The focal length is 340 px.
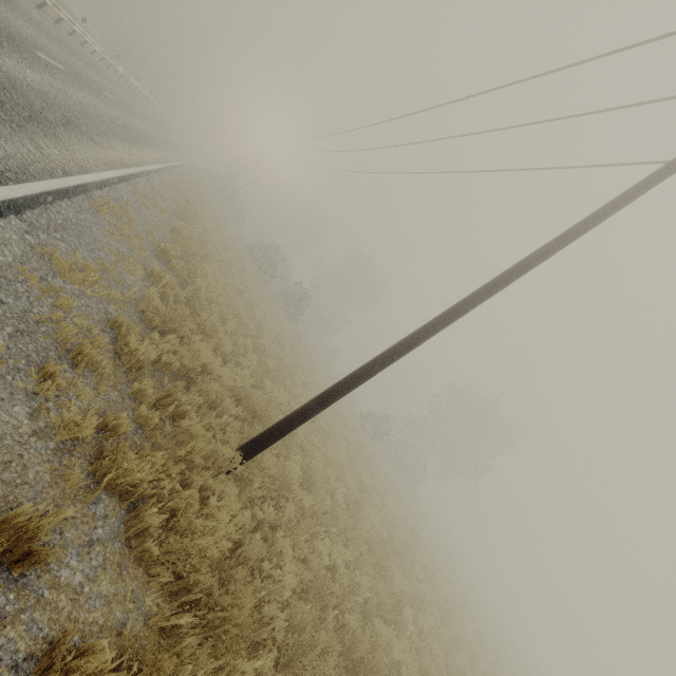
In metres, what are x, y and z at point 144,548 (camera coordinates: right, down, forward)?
(-1.95, 2.12, 3.40)

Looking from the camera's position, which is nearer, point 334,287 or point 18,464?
point 18,464

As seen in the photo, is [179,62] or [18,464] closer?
[18,464]

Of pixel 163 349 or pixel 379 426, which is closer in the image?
pixel 163 349

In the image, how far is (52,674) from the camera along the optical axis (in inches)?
85.7

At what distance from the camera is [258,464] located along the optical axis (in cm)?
683

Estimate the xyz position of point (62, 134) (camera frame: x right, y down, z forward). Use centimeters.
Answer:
(-659, -487, 809)

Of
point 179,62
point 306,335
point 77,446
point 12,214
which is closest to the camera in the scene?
point 77,446

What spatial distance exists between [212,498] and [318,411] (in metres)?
2.03

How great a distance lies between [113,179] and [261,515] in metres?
10.2

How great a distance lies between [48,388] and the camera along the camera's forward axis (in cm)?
350

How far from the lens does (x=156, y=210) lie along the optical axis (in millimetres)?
12727

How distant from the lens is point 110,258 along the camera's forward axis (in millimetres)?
6863

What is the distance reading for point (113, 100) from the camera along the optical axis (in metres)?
17.5

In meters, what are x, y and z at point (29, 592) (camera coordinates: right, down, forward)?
(-2.24, 1.84, 2.45)

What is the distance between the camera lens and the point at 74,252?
571 centimetres

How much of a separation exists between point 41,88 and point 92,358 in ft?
29.9

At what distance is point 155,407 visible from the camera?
519 cm

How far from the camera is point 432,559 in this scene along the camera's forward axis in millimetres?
17984

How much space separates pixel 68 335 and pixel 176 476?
2.27 metres

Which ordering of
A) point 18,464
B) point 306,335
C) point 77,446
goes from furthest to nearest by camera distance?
point 306,335 → point 77,446 → point 18,464
